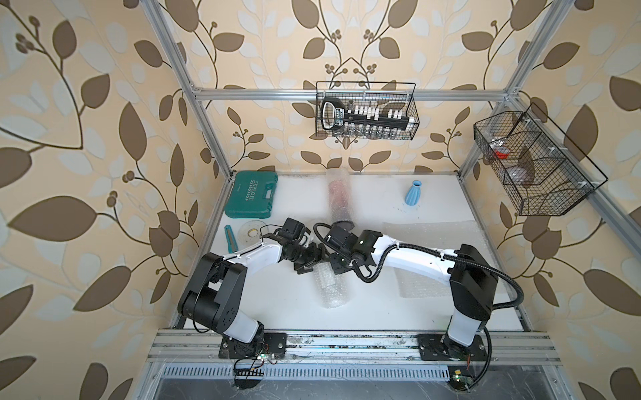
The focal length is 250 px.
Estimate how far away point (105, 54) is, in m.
0.611
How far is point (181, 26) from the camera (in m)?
0.785
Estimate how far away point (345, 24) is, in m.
0.772
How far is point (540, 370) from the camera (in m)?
0.735
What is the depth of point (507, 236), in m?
0.965
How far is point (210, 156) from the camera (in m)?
1.131
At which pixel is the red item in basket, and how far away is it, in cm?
(496, 154), 82.7 cm
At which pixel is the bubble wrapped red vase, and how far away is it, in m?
(339, 183), 1.059 m
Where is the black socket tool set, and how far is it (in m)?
(362, 120), 0.846 m
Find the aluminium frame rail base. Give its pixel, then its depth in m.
(315, 365), 0.726 m
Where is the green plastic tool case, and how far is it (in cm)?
(251, 194), 108.3 cm
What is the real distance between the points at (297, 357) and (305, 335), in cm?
6.4
